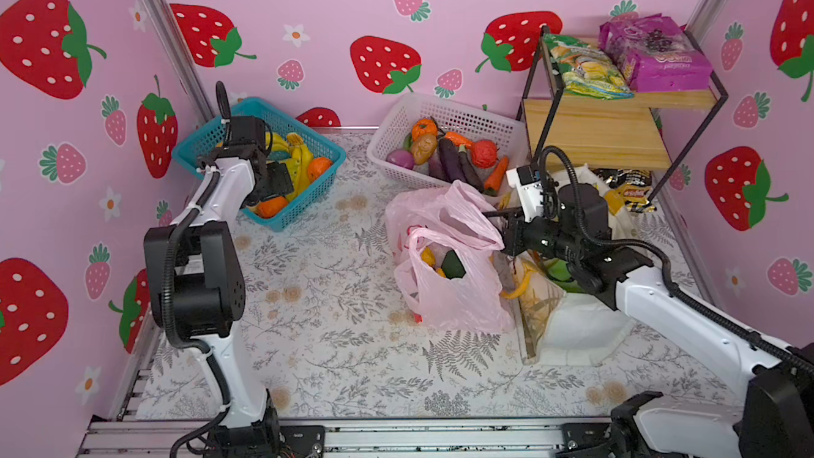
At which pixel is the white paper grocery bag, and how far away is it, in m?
(584, 330), 0.762 m
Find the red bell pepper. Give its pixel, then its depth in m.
(484, 153), 1.105 m
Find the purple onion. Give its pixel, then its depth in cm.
(403, 158), 110.7 cm
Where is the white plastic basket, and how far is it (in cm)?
(397, 116), 117.2 cm
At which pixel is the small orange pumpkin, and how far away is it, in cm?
(423, 127), 117.7 cm
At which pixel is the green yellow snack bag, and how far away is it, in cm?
(585, 73), 79.8 cm
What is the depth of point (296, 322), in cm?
90.4
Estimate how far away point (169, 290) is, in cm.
52.1
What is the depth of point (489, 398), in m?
0.808
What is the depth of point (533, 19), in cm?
102.7
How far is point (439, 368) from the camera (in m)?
0.846
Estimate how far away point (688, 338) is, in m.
0.508
